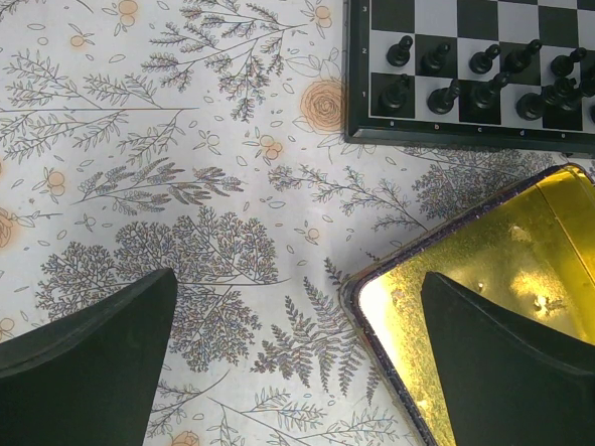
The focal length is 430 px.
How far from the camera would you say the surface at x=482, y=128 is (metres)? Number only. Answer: 0.300
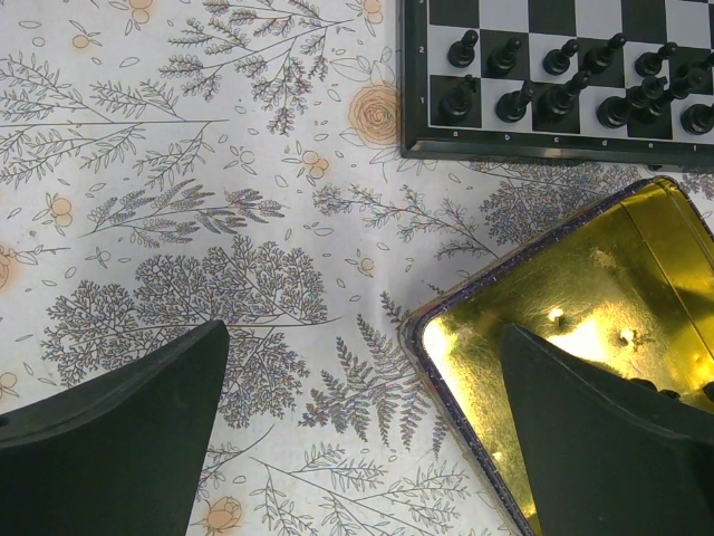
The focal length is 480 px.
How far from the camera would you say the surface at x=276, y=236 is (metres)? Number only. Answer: 0.282
